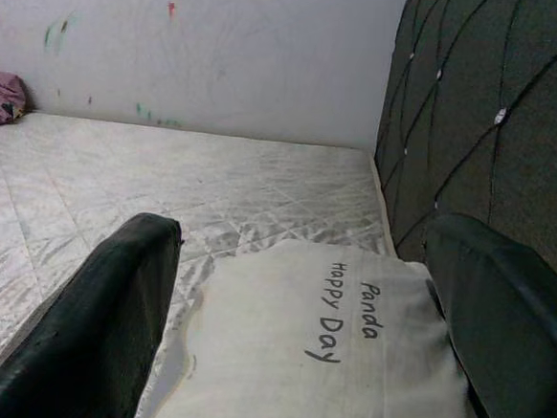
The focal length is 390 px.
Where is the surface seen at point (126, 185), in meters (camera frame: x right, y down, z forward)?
(-0.369, -0.059, 0.943)

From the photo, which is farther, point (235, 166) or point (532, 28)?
point (235, 166)

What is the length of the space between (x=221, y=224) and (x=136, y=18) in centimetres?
79.1

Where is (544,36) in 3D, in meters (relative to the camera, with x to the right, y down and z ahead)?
(0.239, -0.155, 0.351)

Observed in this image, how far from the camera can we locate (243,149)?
1.185m

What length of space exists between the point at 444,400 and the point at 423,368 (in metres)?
0.031

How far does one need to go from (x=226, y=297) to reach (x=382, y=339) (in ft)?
0.583

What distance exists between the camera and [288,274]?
46.2 cm

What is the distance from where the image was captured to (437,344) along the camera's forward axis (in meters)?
0.390

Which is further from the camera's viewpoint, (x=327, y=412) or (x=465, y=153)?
(x=465, y=153)

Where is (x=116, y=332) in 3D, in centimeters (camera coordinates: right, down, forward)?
(-2.7, 2.0, 6.5)

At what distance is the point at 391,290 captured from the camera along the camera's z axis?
44.1 centimetres

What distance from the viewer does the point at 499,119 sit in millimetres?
409

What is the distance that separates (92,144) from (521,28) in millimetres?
1103

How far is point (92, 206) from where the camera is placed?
0.850m

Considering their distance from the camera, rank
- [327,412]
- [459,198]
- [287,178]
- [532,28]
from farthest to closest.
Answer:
1. [287,178]
2. [459,198]
3. [532,28]
4. [327,412]

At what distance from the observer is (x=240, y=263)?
540 millimetres

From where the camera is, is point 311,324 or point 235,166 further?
point 235,166

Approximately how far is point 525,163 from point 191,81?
109.5 cm

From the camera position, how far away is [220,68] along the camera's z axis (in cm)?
121.5

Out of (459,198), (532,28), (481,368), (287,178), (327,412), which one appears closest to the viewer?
(481,368)

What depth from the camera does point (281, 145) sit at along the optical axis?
48.50 inches

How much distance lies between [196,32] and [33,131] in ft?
1.979
